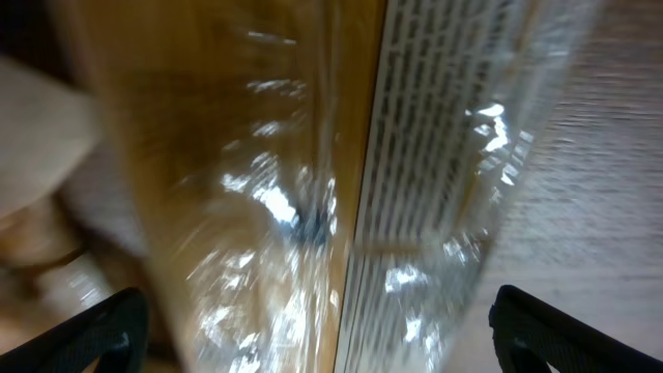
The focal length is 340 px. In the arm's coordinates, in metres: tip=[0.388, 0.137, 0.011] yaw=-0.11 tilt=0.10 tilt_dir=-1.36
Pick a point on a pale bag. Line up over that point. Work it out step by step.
Pale bag: at (37, 140)
Where the gripper would land: (328, 258)
Offset right in the image ≈ -0.076 m
Offset up in the image ≈ 0.043 m
Image right, in the arm's axes = (cos(yaw), sin(yaw)) = (cos(-0.11), sin(-0.11)) = (0.994, -0.110)
Image up, in the arm's axes = (-sin(yaw), cos(yaw)) = (0.110, 0.994)
Move = offset right × image right + offset up × image up = -0.076 × (0.994, -0.110) + 0.043 × (0.110, 0.994) = (-0.071, 0.051) m
Target = tip + move = (0.388, 0.137) + (-0.071, 0.051) = (0.317, 0.188) m
Distance to move = √((-0.071)² + 0.051²) = 0.087 m
Lined up already (within 0.02 m)? 0.087 ≥ 0.02, so no
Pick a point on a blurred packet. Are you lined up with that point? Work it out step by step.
Blurred packet: at (312, 187)
Where the gripper would land: (328, 258)
Offset right in the image ≈ -0.004 m
Offset up in the image ≈ 0.028 m
Image right, in the arm's axes = (cos(yaw), sin(yaw)) = (cos(-0.11), sin(-0.11)) = (0.994, -0.110)
Image up, in the arm's axes = (-sin(yaw), cos(yaw)) = (0.110, 0.994)
Move = offset right × image right + offset up × image up = -0.004 × (0.994, -0.110) + 0.028 × (0.110, 0.994) = (-0.001, 0.028) m
Target = tip + move = (0.388, 0.137) + (-0.001, 0.028) = (0.387, 0.165) m
Distance to move = √((-0.001)² + 0.028²) = 0.028 m
Lined up (within 0.02 m)? 0.028 ≥ 0.02, so no
